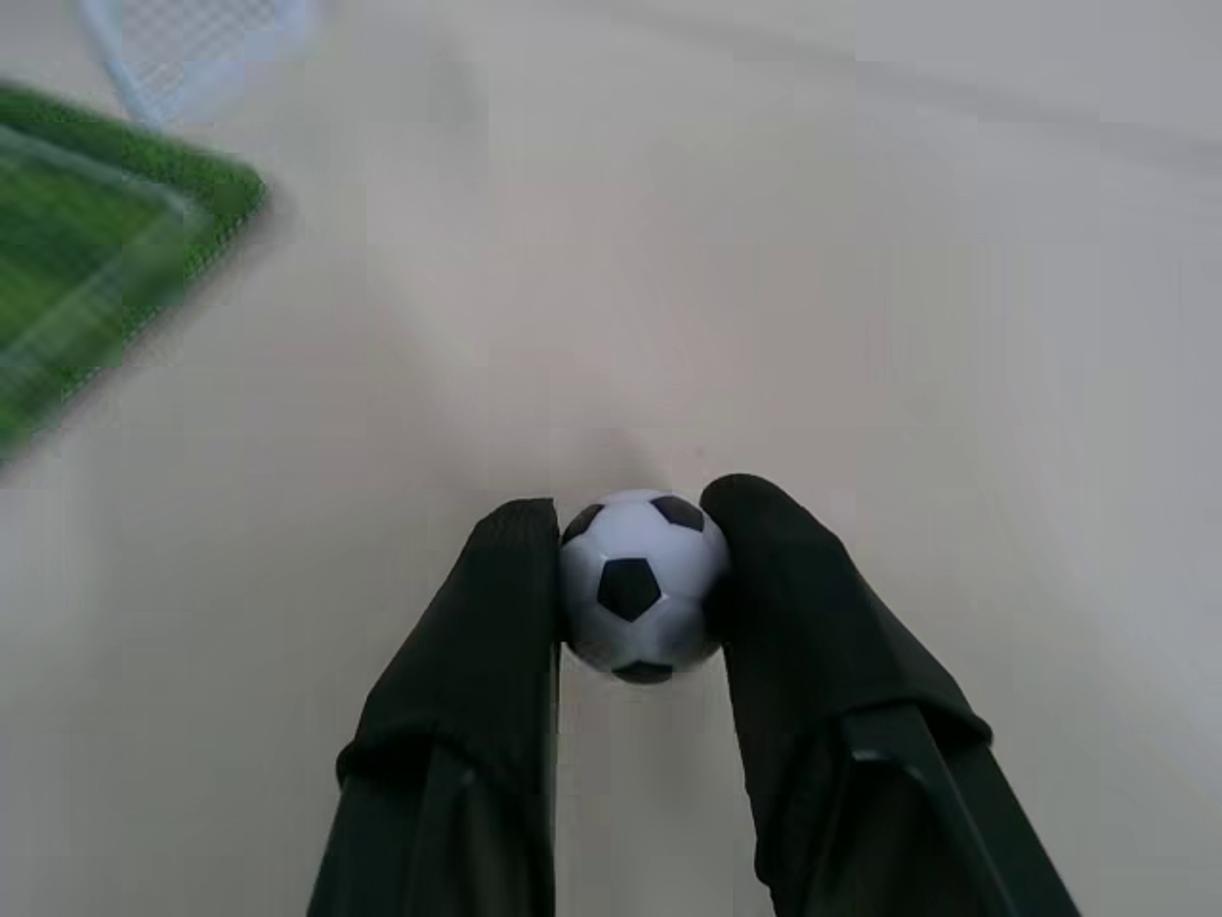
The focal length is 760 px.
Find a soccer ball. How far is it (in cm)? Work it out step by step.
Location: (642, 583)
Endpoints: (645, 491), (645, 682)
Size in pixels = 682 - 491 = 191 px
Physical size ≈ 2.2 cm
Distance = focal length * physical size / size in pixels = 760 * 2.2 / 191 = 8.8 cm
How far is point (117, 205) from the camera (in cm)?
17.5
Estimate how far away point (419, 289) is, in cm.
16.1
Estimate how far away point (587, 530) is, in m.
0.09
